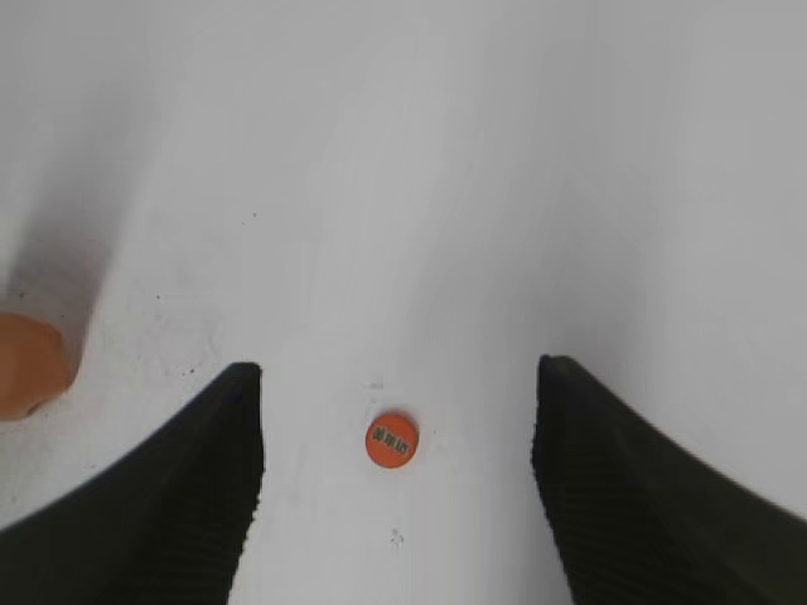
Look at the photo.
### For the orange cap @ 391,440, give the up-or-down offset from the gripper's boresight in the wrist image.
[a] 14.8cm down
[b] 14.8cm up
a

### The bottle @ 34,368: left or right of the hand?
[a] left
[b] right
a

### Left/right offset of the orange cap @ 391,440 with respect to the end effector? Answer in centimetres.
0.2cm to the left

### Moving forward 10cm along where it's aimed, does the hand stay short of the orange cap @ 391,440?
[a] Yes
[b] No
a

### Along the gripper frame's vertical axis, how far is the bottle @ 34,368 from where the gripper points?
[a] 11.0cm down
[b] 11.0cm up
a

